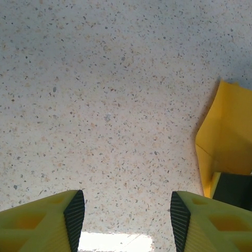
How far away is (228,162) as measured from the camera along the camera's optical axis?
0.27 metres

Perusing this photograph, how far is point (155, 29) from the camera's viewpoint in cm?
25.1

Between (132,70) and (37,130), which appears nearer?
(37,130)

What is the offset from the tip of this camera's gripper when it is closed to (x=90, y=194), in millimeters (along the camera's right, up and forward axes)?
(-40, -41, 131)

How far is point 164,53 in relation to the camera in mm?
255

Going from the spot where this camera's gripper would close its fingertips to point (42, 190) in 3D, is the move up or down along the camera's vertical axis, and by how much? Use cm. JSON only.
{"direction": "down", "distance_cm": 3.2}

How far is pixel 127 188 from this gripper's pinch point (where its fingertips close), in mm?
150

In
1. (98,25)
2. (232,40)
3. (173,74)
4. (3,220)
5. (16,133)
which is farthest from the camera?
(232,40)

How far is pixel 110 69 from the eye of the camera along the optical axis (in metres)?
0.23

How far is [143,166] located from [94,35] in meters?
0.16

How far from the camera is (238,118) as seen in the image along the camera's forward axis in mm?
272

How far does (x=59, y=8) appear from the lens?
0.708 feet

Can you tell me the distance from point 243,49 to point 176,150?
18.2 centimetres

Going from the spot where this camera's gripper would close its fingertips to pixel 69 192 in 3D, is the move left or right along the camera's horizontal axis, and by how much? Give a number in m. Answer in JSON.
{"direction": "left", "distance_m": 0.024}

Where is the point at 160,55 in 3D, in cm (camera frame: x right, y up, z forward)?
(4.3, 8.7, 25.3)

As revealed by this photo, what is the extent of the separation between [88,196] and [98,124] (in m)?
0.08

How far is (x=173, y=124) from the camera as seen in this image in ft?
0.85

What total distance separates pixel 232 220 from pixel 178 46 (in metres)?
0.24

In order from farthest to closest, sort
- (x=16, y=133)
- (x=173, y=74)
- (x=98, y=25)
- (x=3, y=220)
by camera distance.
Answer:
(x=173, y=74)
(x=98, y=25)
(x=16, y=133)
(x=3, y=220)

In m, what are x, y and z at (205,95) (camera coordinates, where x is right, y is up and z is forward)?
(0.107, 0.040, 0.274)

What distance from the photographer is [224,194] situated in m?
0.23

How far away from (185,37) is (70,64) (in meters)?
0.15

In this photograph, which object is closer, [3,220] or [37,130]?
[3,220]

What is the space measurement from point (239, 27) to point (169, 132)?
0.625 feet

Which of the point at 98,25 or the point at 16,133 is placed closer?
the point at 16,133

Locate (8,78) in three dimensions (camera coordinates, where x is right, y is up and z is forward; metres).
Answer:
(-0.117, 0.046, 0.199)

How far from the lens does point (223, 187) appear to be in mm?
231
